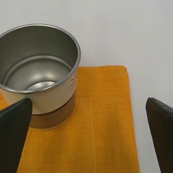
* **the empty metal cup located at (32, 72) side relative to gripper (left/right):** Left
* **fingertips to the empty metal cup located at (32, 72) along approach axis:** 5 cm
